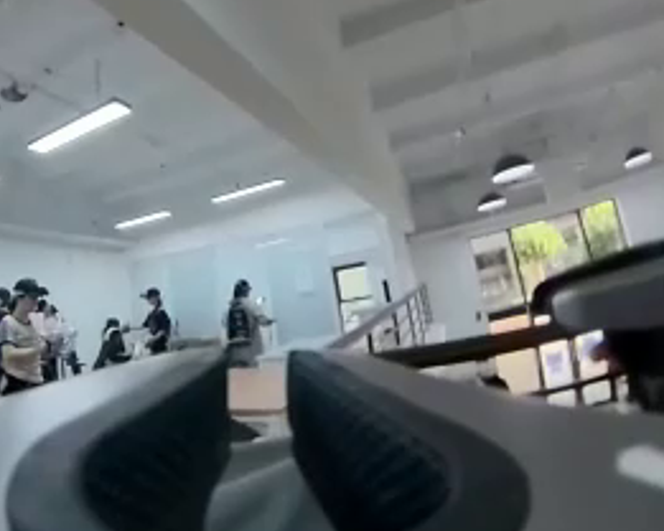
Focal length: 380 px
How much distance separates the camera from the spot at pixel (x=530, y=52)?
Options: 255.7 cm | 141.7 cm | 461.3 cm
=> 461.3 cm
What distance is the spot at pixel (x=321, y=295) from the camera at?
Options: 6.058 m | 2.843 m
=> 6.058 m
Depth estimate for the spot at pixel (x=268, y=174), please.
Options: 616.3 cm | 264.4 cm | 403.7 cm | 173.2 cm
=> 616.3 cm
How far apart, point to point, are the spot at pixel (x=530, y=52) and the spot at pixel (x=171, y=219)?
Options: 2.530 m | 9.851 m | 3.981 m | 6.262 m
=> 6.262 m
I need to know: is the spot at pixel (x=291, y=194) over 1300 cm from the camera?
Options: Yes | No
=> No
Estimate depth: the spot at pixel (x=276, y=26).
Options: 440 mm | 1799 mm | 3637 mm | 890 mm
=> 1799 mm
